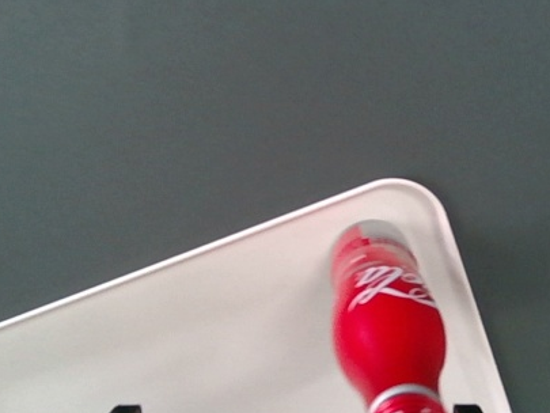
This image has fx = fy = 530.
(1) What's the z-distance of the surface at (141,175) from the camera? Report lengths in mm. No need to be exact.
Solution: Its depth is about 335 mm.
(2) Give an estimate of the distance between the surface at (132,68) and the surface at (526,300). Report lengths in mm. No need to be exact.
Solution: approx 291 mm
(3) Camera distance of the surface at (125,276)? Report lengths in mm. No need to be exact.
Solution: Depth: 351 mm.
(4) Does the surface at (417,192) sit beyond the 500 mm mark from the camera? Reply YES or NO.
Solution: NO.
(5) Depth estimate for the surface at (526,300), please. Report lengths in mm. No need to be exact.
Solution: Around 336 mm.
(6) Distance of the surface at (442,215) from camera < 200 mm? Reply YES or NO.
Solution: NO.
